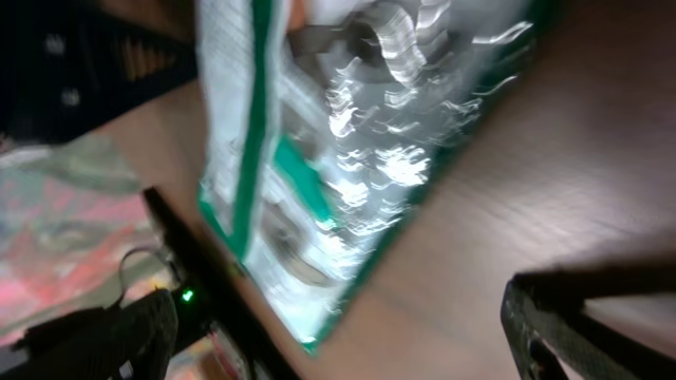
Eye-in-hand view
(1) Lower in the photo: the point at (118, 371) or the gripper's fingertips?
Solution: the point at (118, 371)
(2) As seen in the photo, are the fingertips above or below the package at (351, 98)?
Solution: below
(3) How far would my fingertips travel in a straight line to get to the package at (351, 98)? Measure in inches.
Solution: approx. 2.6 inches
